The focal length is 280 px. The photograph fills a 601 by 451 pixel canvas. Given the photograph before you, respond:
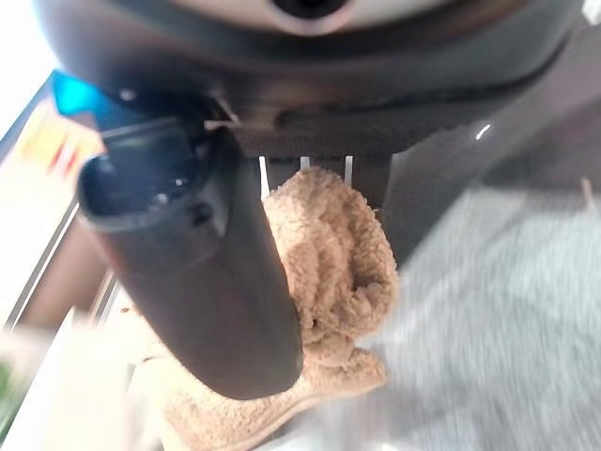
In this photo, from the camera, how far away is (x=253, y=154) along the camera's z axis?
7.4cm

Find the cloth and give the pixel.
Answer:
(329, 254)

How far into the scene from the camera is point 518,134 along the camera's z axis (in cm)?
13.7

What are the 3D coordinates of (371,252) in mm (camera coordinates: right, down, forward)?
(21, 5, 84)

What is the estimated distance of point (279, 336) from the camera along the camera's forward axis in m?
0.075

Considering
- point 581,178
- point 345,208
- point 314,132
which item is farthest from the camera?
point 581,178

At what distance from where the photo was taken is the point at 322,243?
0.079 meters

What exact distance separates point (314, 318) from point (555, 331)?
0.116 m

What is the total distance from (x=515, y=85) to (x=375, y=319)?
0.063 metres

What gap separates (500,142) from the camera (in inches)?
5.61

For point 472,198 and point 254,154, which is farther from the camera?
point 472,198

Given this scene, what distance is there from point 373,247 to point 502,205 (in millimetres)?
93

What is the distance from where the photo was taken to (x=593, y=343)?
10.4 centimetres

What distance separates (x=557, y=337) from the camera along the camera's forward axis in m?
0.122

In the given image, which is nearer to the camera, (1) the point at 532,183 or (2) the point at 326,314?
(2) the point at 326,314

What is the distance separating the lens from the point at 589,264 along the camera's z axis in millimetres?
110

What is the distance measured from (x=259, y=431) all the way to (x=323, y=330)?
5.3 cm

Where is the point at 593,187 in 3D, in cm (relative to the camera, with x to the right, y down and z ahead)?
(11.8, -1.9, 11.3)
